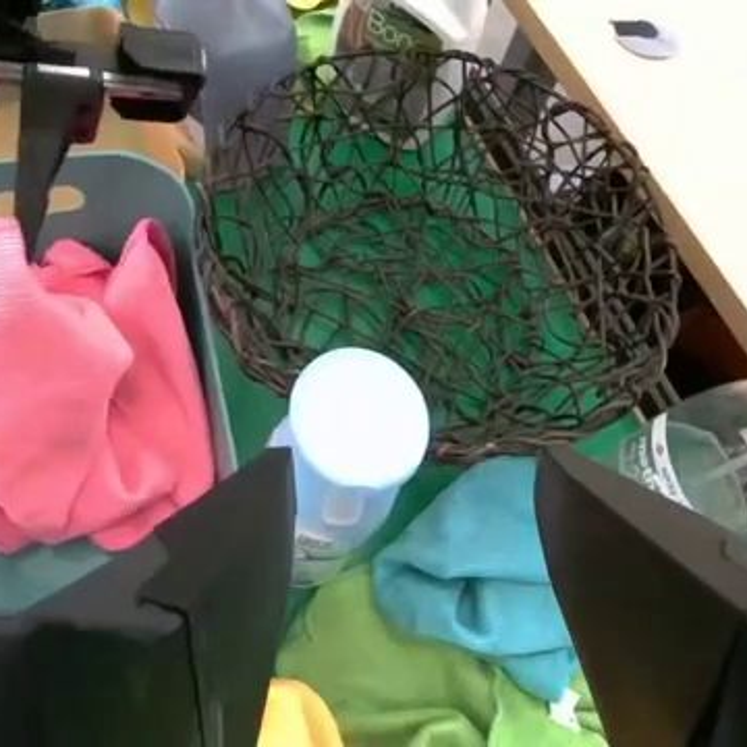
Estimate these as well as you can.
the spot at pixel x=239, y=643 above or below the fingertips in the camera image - below
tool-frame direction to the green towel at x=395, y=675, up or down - down
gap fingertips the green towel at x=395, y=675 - 33 cm
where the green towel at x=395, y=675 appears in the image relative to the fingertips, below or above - below
